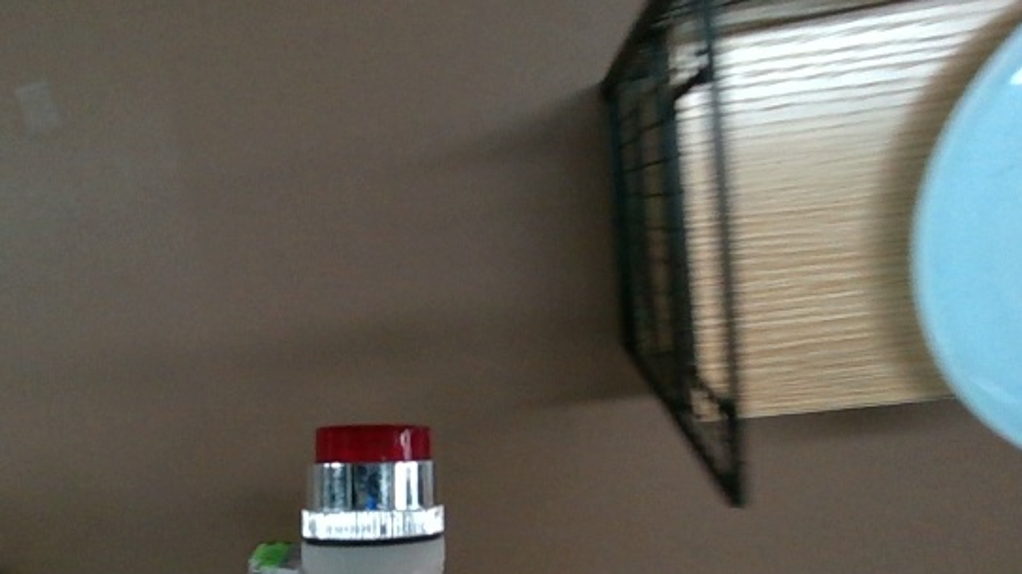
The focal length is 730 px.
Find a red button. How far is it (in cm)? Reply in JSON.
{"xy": [343, 441], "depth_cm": 13.6}
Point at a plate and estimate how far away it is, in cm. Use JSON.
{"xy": [968, 241], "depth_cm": 25.3}
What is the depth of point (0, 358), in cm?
50.7
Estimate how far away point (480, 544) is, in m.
0.494
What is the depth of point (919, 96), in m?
0.253
